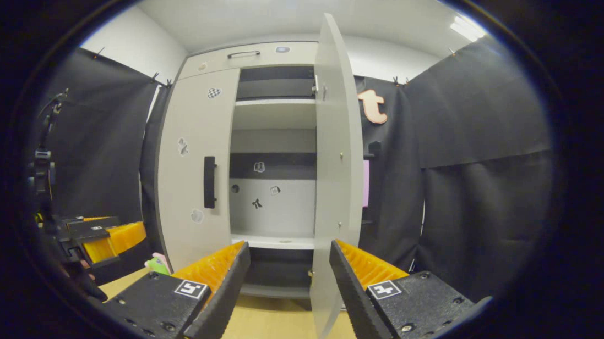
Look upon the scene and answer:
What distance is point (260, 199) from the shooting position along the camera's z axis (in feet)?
2.35

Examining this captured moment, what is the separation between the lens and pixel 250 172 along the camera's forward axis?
0.72 meters

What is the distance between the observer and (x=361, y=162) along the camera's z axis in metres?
0.18

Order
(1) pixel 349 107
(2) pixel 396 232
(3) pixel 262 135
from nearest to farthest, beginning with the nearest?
(1) pixel 349 107 → (3) pixel 262 135 → (2) pixel 396 232

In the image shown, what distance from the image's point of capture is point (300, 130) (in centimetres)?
71.0

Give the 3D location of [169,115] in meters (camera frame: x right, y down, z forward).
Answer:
(-0.413, -0.202, 0.420)

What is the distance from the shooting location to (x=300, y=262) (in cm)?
67.9

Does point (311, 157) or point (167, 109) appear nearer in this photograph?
point (167, 109)

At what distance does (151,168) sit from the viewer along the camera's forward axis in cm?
82.8

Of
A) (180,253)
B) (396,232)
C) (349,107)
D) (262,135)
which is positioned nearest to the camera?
(349,107)

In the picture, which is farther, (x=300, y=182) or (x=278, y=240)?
(x=300, y=182)

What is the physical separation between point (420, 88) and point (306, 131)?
3.117 feet

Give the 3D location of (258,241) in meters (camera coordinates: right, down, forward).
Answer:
(-0.126, 0.243, 0.474)

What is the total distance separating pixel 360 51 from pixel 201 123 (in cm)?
142.3

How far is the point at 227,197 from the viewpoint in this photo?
1.377 ft

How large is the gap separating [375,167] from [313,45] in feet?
2.62

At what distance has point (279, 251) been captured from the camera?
0.68 metres

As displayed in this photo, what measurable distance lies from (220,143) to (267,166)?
1.017ft

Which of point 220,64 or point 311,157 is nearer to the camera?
point 220,64

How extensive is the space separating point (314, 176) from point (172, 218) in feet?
1.82

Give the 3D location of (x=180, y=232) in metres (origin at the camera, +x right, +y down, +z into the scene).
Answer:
(-0.360, 0.213, 0.404)

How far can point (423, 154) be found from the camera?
0.94 metres

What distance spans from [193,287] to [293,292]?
24.44 inches
